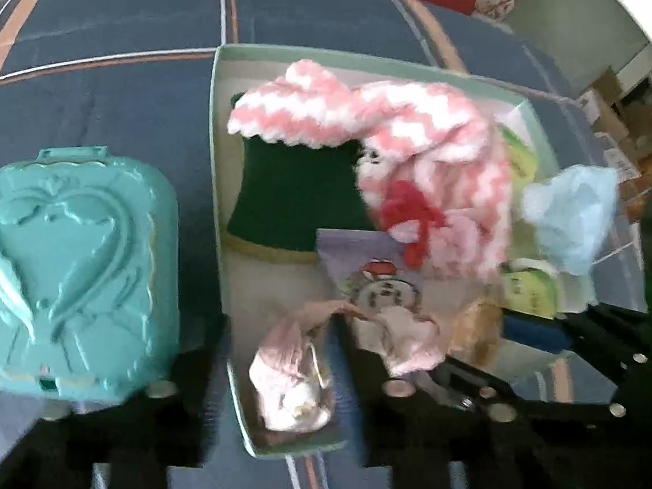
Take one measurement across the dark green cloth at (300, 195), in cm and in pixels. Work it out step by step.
True size ≈ 6.2 cm
Edges: (238, 193), (361, 198)
Size in pixels = √((361 − 238)² + (198 − 193)²) = 123 px
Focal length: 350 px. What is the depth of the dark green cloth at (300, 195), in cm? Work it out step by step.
Depth = focal length × true size ÷ size in pixels = 350 × 6.2 ÷ 123 = 17.6 cm
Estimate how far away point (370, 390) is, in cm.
8.2
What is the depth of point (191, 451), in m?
0.069
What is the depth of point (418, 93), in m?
0.137
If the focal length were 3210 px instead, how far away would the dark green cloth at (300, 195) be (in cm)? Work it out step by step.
Depth = focal length × true size ÷ size in pixels = 3210 × 6.2 ÷ 123 = 161.8 cm
